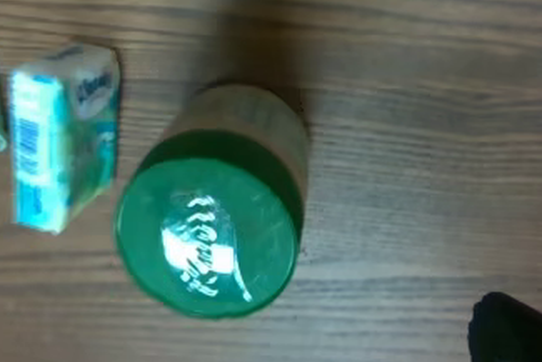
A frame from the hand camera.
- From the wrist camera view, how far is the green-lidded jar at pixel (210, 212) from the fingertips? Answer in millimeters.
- Approximately 84 millimeters.
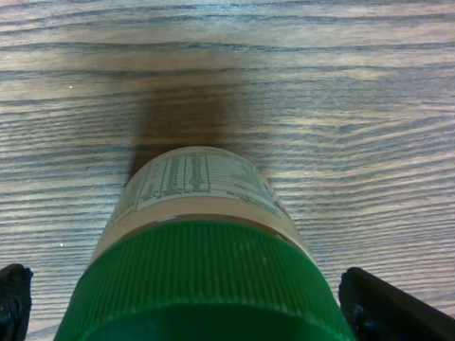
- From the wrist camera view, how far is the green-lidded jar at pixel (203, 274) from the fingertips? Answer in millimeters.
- Approximately 43 millimeters.
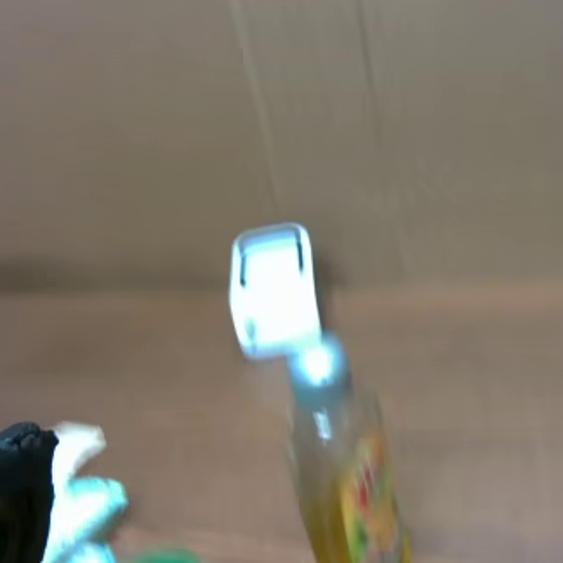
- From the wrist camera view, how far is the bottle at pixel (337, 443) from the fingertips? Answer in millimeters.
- Approximately 196 millimeters.
